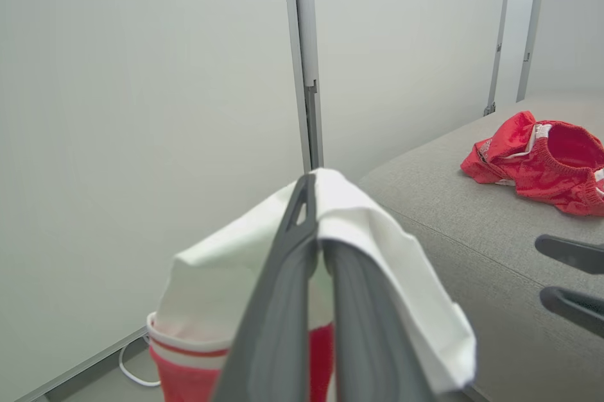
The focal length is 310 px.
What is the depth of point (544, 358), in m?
0.352
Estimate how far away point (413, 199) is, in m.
0.533
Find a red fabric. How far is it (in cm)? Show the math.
Location: (551, 168)
Edge pixels: (534, 199), (561, 122)
Size in pixels = √((561 − 534)² + (199 − 122)²) = 82 px
Physical size ≈ 12.4 cm
Distance = focal length × physical size ÷ size in pixels = 310 × 12.4 ÷ 82 = 46.9 cm
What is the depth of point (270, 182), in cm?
78.0
